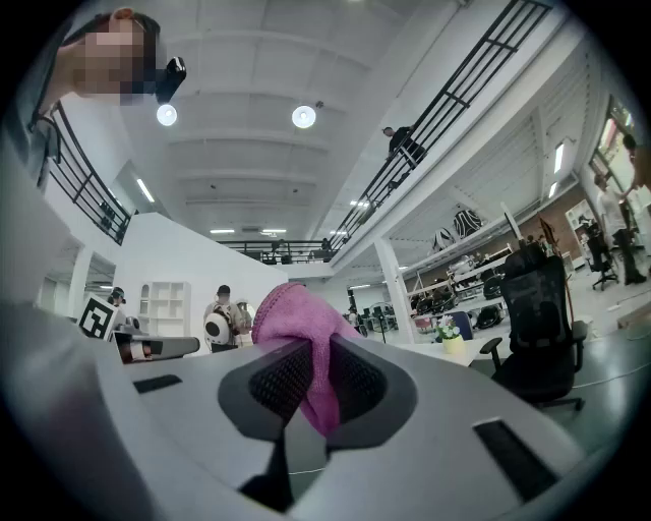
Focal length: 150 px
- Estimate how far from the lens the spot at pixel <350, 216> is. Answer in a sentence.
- In this image, the depth of the spot at pixel <350, 216> is roughly 455.6 centimeters.
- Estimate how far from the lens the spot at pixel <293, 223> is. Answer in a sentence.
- In this image, the depth of the spot at pixel <293, 223> is roughly 813.4 centimeters.
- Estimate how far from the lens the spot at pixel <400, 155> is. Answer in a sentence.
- In this image, the depth of the spot at pixel <400, 155> is roughly 263.1 centimeters.
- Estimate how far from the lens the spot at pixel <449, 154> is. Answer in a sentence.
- In this image, the depth of the spot at pixel <449, 154> is roughly 146.7 centimeters.
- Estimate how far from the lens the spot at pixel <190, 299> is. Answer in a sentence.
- In this image, the depth of the spot at pixel <190, 299> is roughly 220.6 centimeters.
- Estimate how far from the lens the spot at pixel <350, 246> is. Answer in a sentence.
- In this image, the depth of the spot at pixel <350, 246> is roughly 395.8 centimeters.
